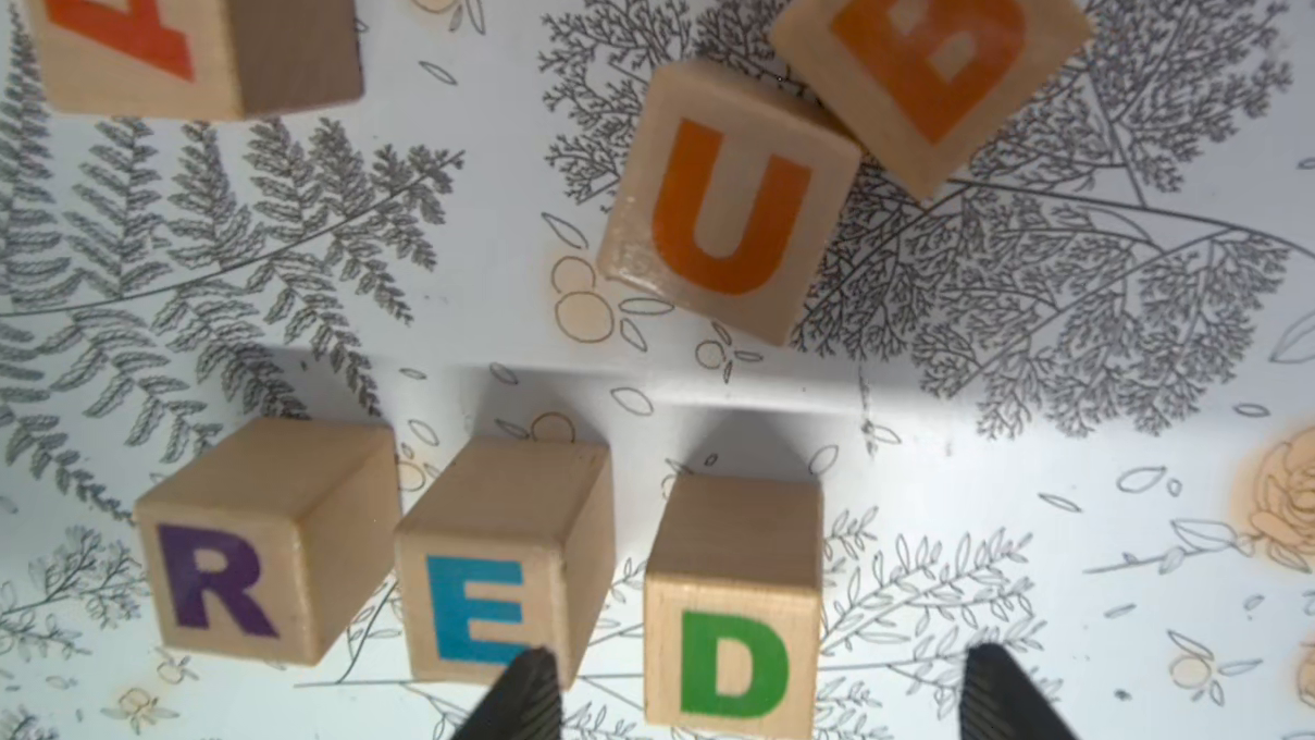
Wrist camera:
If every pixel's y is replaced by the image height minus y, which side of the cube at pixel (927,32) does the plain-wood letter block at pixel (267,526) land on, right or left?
Left
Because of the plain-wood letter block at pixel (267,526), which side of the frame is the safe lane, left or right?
Right
